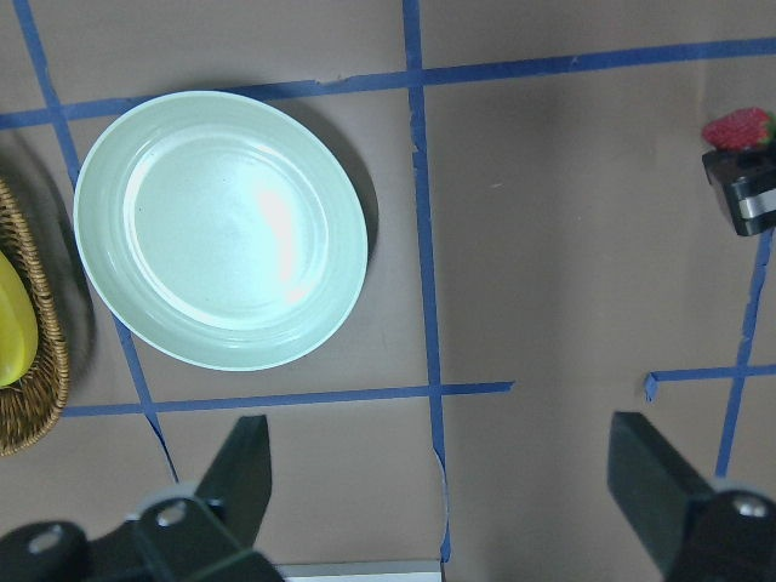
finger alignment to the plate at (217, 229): left 6 in, then up 1 in
